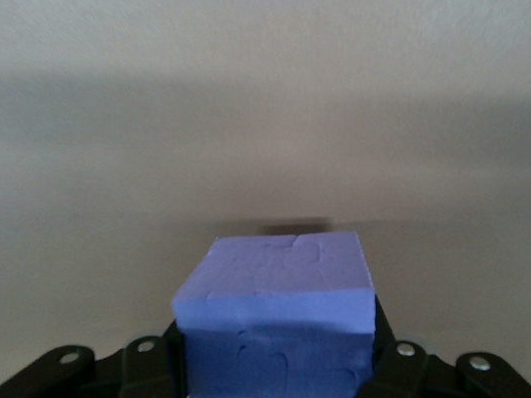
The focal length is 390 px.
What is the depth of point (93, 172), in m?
0.186
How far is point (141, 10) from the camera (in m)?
0.164
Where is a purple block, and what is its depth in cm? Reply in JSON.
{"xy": [275, 310], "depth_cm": 11.4}
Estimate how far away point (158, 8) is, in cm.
16.4
